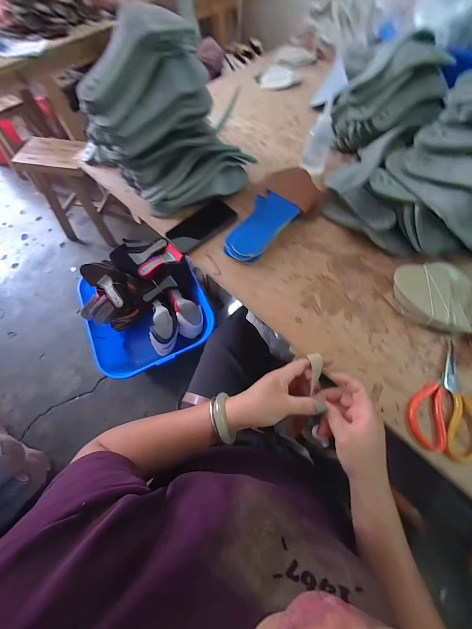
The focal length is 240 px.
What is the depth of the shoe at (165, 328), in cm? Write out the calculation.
Edges: (166, 306), (159, 355)
True span parallel to the image plane ≈ 22.8 cm
Apparent span = √((166 − 159)² + (355 − 306)²) = 49 px
Depth = focal length × true span ÷ apparent span = 240 × 22.8 ÷ 49 = 111.7 cm
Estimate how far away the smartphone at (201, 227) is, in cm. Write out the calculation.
Edges: (174, 245), (230, 207)
True span parallel to the image plane ≈ 15.7 cm
Apparent span = √((230 − 174)² + (245 − 207)²) = 68 px
Depth = focal length × true span ÷ apparent span = 240 × 15.7 ÷ 68 = 55.4 cm
